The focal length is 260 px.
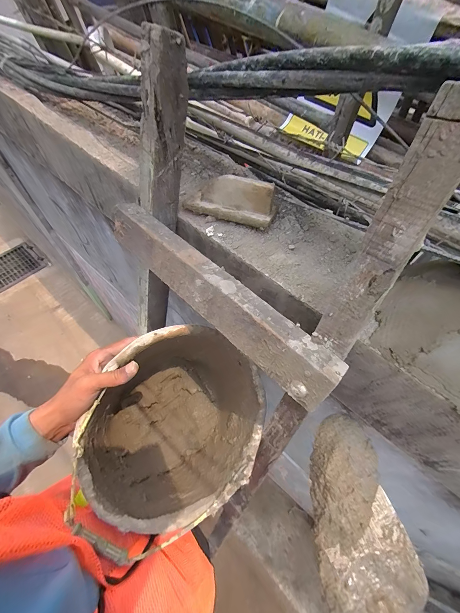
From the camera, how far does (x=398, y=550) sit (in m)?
0.228

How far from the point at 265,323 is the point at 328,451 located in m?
0.137

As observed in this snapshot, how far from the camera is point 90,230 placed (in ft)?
3.746

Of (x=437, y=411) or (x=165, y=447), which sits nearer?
(x=437, y=411)

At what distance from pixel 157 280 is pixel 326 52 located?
39.3 cm

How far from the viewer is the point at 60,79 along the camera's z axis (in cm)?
60.2

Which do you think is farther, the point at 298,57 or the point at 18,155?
the point at 18,155

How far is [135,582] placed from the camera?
1.061 feet

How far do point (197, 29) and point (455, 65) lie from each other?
1460 millimetres

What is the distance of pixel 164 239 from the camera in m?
0.363

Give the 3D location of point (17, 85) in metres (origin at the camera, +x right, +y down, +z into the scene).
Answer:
(-0.598, -0.621, 0.731)

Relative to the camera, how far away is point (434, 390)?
0.989ft

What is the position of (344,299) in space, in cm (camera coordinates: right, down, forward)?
(11.4, -0.7, 25.9)

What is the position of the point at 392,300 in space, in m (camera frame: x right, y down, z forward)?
(0.216, -0.009, 0.345)

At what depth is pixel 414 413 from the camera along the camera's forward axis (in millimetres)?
345

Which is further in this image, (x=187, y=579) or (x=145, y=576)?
(x=187, y=579)

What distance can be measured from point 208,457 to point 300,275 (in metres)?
0.358

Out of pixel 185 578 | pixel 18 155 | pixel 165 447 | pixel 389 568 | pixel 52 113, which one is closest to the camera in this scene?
pixel 389 568

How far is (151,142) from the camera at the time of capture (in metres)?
0.353

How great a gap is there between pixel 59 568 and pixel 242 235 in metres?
0.461

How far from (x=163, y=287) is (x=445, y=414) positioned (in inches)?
18.56

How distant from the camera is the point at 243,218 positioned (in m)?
0.414

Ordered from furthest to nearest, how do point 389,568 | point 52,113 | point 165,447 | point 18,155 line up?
point 18,155
point 52,113
point 165,447
point 389,568
